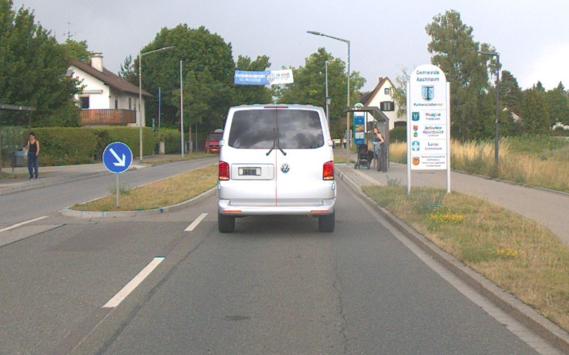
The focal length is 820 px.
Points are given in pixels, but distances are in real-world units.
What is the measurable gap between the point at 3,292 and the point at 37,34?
28.2m

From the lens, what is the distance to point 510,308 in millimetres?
7310

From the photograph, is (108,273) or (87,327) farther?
(108,273)

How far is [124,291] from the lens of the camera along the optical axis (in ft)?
26.7

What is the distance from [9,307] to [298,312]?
260 centimetres

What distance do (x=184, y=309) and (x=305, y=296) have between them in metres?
1.22

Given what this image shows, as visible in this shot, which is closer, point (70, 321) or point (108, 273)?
point (70, 321)

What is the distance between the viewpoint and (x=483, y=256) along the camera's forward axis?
30.5 feet

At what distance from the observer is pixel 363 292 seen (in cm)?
819

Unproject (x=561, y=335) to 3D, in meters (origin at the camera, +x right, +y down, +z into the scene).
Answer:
(2.01, 1.09, 5.98)

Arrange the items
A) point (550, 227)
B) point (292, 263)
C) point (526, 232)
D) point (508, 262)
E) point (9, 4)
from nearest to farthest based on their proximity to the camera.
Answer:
point (508, 262) < point (292, 263) < point (526, 232) < point (550, 227) < point (9, 4)

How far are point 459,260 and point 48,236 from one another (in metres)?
6.45

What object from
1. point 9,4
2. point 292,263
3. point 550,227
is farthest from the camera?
point 9,4

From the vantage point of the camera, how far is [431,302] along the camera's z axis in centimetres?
767

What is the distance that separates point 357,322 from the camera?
6.77 metres

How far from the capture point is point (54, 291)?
814cm

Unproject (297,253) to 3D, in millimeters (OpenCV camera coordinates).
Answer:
(167, 943, 10819)

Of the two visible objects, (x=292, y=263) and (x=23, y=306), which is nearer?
(x=23, y=306)

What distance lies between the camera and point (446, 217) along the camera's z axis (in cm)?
1287

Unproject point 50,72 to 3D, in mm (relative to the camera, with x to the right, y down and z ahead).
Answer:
(-9106, -3903, 32034)

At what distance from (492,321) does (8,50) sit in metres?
28.1

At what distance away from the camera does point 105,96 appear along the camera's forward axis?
7521 cm

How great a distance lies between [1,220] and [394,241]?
25.5 feet
